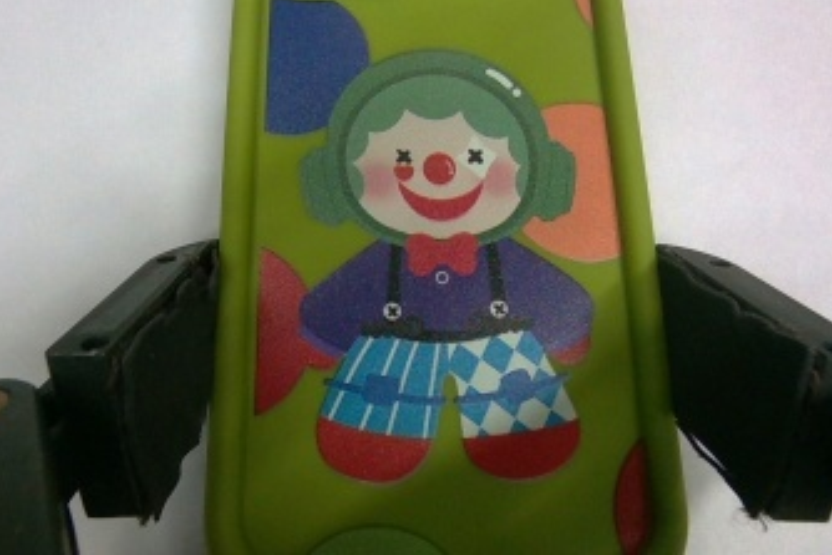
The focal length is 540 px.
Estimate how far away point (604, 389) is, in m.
0.081
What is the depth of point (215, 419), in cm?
8.0
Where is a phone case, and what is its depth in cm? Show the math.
Position in the image: (444, 419)
Edges: (222, 256), (653, 256)
Apparent span = 653 − 222 = 431 px
Real span ≈ 6.8 cm
Distance from the camera = focal length × real span ÷ apparent span = 540 × 6.8 ÷ 431 = 8.5 cm
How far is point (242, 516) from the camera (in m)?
0.077
